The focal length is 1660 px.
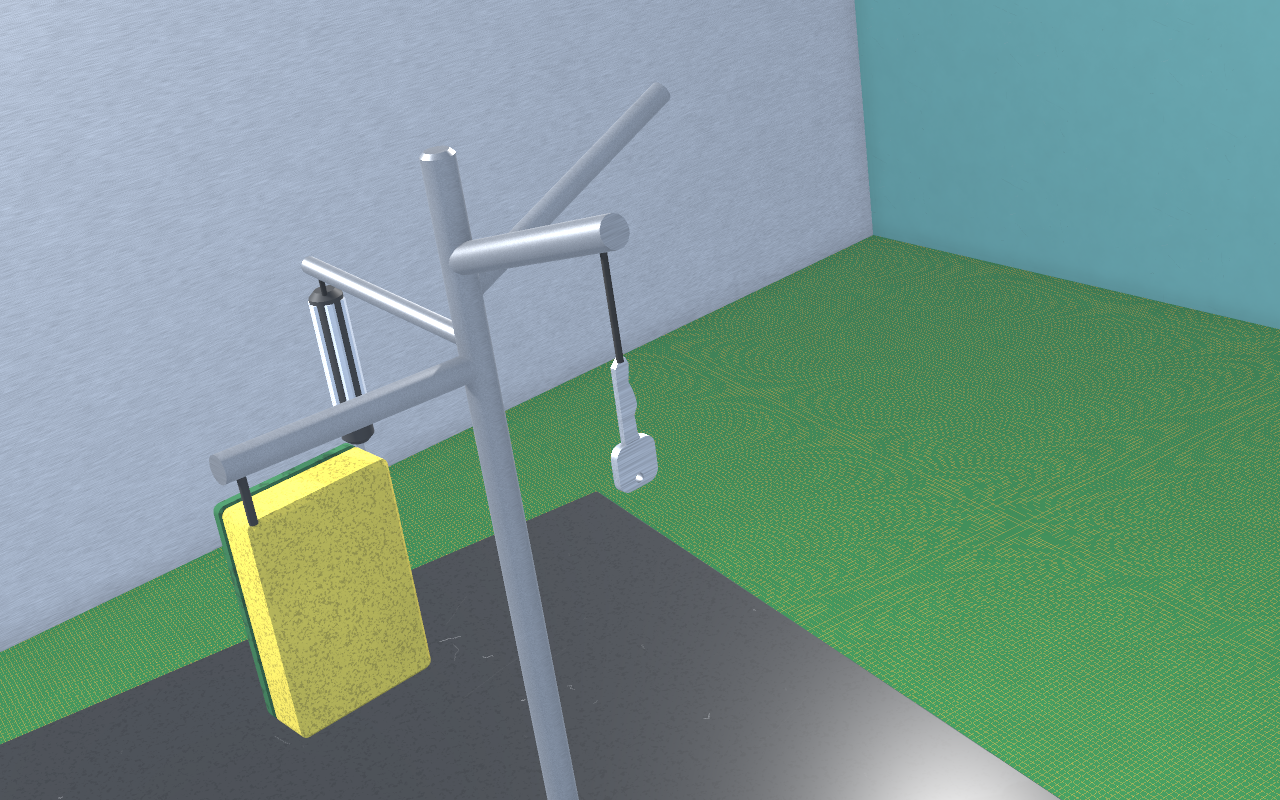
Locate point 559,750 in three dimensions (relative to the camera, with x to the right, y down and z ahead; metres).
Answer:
(-0.037, 0.160, 0.754)

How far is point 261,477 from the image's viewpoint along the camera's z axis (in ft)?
10.33

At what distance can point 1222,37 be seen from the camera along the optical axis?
319.8cm

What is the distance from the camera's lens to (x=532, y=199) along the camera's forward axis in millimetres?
3407

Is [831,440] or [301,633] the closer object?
[301,633]

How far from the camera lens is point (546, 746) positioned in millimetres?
752

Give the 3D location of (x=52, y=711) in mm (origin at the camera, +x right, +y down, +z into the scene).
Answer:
(-956, 507, 2698)

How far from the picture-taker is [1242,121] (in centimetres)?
323.4

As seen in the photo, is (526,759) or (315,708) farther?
(526,759)

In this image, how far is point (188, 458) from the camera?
3036mm

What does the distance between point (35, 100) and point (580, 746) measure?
81.33 inches

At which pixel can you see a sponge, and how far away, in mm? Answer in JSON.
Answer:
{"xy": [325, 587], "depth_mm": 650}

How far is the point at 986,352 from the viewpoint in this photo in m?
3.44

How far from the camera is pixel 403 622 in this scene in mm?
681

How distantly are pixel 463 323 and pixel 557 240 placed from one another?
0.281 ft

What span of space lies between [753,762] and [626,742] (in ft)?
0.27

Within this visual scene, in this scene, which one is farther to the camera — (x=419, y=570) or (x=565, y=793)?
(x=419, y=570)
